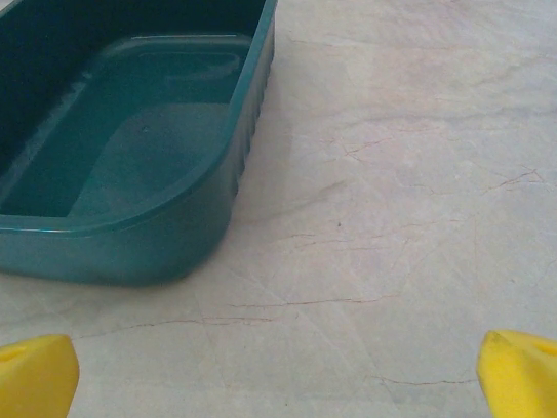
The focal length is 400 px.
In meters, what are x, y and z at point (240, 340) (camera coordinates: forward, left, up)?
(0.168, 0.016, -0.055)

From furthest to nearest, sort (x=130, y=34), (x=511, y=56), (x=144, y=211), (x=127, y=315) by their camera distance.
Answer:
(x=130, y=34), (x=511, y=56), (x=127, y=315), (x=144, y=211)

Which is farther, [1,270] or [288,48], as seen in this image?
[288,48]

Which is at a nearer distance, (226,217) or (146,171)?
(226,217)

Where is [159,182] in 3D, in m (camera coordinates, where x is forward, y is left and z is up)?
(0.225, 0.067, 0.015)

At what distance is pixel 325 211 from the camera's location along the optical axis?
20.8cm

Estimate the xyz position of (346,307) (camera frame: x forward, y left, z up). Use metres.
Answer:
(0.174, -0.029, -0.042)

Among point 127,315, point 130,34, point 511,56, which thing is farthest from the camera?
point 130,34

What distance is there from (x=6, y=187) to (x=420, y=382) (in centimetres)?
23.5

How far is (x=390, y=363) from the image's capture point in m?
0.158

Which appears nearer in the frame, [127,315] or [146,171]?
[127,315]

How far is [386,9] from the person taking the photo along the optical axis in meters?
0.342

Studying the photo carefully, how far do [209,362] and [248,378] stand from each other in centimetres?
1.7

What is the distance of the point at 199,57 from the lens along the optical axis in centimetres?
30.1

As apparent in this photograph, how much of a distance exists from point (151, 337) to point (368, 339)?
9.1 cm

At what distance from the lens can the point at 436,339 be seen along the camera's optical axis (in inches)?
6.41

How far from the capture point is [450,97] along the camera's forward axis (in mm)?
261

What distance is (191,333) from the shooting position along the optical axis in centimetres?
17.1

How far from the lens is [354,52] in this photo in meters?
0.303

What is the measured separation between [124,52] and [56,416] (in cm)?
29.1

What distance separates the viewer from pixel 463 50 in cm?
29.5

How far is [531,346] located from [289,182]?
0.505 feet

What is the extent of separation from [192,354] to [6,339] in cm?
8.5
